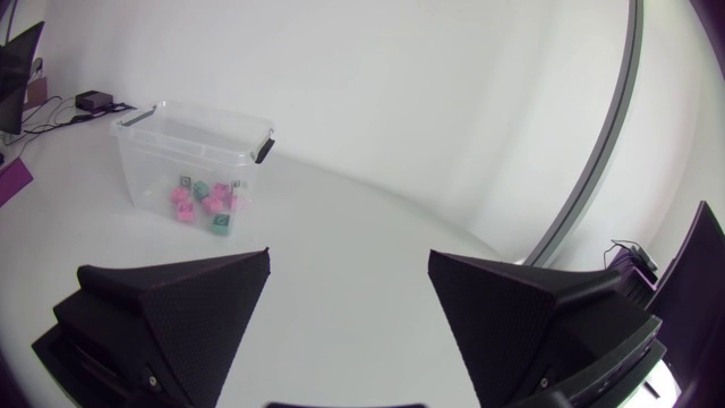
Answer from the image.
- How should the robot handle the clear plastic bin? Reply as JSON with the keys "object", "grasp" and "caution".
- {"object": "clear plastic bin", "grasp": "hold it gently by the rim or a handle", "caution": "keep it level so nothing inside spills out"}
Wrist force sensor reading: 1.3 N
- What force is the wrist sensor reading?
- 1.3 N
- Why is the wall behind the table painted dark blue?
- It isn't; the wall is white.
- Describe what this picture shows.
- A gripper with two dark fingers is over a white table, where a clear plastic bin holds some small pink and teal blocks, with cables and dark equipment near the edges of the view.
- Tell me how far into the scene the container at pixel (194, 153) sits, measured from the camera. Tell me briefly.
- The distance between the lens and the container at pixel (194, 153) is 305mm.
